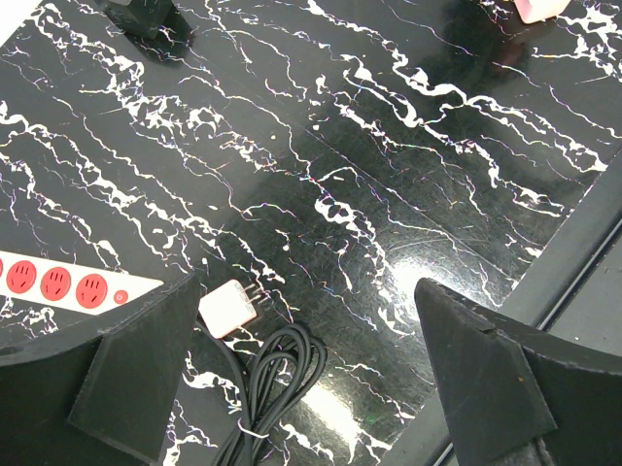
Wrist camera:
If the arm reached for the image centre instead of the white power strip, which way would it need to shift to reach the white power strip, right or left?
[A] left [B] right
[A]
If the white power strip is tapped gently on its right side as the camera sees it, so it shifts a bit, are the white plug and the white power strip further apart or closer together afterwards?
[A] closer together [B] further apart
[B]
